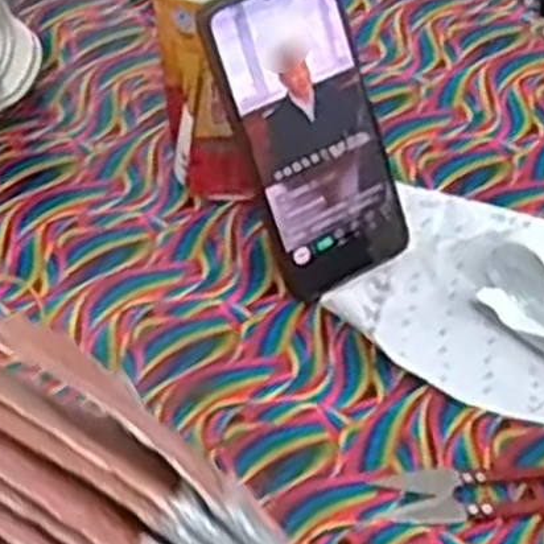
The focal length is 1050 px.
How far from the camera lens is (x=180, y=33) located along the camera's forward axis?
0.53 meters

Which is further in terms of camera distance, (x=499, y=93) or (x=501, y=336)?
(x=499, y=93)

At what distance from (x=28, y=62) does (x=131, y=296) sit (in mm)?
157

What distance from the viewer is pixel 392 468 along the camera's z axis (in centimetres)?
49.6

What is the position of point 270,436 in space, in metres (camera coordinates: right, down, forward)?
(-0.001, 0.078, 0.506)

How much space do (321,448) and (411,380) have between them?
0.06 metres

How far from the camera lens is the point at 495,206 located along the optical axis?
0.59 meters

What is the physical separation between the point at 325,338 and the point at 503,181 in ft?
0.51

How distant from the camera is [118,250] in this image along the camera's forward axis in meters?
0.59

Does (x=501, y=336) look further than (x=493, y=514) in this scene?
Yes

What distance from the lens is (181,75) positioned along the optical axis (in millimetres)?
545

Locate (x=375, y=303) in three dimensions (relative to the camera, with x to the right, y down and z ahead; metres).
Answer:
(0.055, 0.016, 0.556)

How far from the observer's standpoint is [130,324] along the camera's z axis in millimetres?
555

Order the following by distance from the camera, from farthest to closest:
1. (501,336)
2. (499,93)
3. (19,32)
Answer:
1. (499,93)
2. (19,32)
3. (501,336)

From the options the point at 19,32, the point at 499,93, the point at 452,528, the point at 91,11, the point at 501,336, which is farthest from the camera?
the point at 91,11

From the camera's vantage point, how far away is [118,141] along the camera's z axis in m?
0.65

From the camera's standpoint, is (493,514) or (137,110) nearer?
(493,514)

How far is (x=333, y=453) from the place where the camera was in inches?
19.76

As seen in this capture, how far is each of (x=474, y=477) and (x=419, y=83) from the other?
287 millimetres

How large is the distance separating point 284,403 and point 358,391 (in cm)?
3.7

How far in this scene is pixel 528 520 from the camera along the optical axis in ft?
1.56

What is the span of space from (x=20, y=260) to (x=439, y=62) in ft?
0.99

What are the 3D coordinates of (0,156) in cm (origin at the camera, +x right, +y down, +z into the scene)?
(-16.8, -7.2, 64.9)
